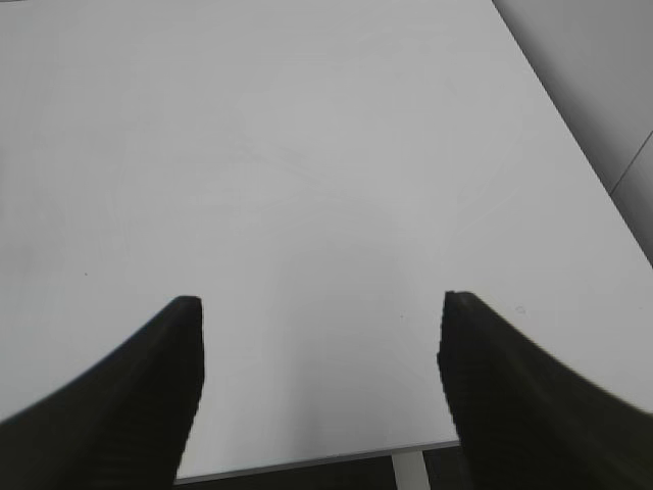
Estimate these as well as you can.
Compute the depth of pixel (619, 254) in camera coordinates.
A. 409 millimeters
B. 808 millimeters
A.
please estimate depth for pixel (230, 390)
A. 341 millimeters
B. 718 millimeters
A.
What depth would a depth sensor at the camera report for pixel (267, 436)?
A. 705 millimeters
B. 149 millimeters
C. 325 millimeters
C.
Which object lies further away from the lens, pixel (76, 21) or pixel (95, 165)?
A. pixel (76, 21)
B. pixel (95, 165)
A.
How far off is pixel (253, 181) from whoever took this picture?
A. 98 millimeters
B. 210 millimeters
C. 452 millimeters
C.
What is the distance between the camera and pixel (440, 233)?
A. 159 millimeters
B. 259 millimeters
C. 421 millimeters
C.
